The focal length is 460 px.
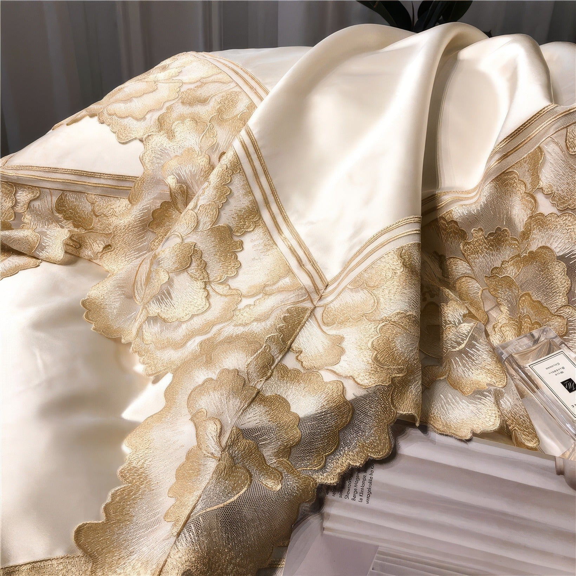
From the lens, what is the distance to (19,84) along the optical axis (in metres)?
1.42

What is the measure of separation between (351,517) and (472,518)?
0.32 feet

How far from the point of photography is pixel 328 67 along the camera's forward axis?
2.06 feet

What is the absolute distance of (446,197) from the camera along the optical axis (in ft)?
1.84

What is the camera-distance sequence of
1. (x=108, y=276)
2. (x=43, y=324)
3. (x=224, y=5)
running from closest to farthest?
(x=43, y=324) < (x=108, y=276) < (x=224, y=5)

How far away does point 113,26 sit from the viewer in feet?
4.90

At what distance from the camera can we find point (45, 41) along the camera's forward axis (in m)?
1.39

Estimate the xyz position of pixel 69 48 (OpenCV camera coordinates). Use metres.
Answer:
(-0.67, -0.74, 1.41)

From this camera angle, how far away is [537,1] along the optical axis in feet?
5.04

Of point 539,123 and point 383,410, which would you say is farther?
point 539,123

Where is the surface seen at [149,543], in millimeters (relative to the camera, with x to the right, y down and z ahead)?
(-108, 199, 357)

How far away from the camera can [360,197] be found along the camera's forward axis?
1.70 feet

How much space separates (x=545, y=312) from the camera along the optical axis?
501mm

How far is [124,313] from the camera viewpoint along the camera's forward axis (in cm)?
55

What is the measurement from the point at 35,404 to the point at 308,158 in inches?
15.7

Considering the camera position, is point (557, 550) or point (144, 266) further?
point (144, 266)

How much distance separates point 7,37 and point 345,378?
1501mm

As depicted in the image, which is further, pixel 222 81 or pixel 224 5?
pixel 224 5

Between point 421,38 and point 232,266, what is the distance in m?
0.41

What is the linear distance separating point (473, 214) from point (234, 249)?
11.2 inches

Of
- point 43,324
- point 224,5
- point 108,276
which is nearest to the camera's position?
point 43,324

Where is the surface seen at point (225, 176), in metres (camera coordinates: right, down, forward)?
(-0.08, -0.13, 0.55)

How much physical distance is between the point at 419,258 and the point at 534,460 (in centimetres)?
21
